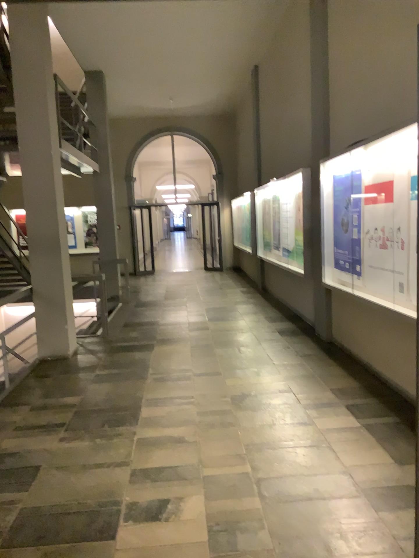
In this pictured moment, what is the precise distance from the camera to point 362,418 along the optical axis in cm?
356

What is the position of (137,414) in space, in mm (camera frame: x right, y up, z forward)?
(-587, -1168, 3820)

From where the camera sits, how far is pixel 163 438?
133 inches

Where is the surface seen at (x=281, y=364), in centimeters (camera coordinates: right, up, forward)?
(77, -96, 488)

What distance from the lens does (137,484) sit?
280 centimetres

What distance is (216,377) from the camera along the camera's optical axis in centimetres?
462

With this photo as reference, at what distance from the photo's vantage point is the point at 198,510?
2.51 metres

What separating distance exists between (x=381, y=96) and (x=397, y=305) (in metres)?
1.84

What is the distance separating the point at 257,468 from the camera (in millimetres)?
2900

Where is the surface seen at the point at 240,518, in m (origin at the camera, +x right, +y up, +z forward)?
(0.17, -1.29, 2.43)

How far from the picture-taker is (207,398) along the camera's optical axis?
4082 mm

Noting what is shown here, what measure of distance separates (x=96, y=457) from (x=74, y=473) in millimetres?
205

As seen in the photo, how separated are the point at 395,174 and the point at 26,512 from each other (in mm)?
3559

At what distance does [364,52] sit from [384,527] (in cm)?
400

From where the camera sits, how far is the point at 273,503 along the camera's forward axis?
2.54 m

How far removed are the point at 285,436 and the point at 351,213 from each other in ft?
8.16

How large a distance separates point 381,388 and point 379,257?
1174 millimetres

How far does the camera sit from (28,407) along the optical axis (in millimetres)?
4117
